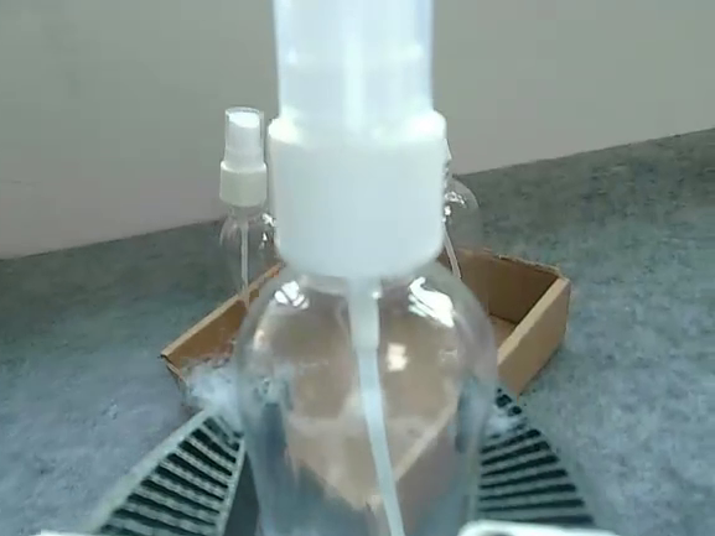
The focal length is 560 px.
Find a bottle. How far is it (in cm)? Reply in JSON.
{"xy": [248, 229], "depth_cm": 26.2}
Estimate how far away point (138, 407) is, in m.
0.336
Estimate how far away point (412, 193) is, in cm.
7.2
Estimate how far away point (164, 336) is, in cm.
38.4
